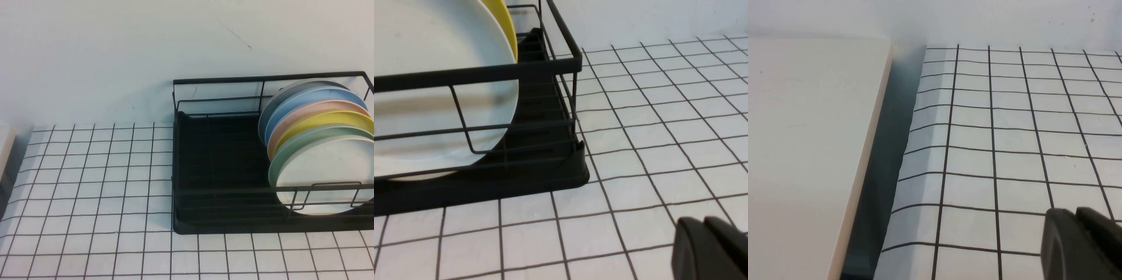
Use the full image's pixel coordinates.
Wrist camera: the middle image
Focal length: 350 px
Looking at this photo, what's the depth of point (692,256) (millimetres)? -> Roughly 93 mm from the viewpoint.
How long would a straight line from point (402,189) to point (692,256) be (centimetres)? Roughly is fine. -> Approximately 31 cm.
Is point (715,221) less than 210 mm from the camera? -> Yes.
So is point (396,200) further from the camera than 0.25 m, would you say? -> Yes.
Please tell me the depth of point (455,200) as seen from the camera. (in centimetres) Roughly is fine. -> 35 cm.
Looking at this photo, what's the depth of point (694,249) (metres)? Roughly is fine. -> 0.09 m or so.
